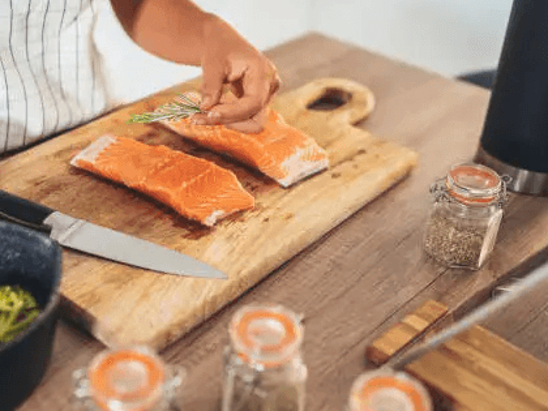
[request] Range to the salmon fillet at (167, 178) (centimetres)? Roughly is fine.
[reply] about 102 centimetres
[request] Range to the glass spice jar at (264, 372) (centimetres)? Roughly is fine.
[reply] about 76 centimetres
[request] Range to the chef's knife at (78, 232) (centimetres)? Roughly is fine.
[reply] about 95 centimetres
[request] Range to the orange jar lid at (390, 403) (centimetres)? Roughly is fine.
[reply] about 71 centimetres
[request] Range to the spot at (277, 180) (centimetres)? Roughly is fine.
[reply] about 105 centimetres
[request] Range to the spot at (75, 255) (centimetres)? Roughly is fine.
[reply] about 95 centimetres
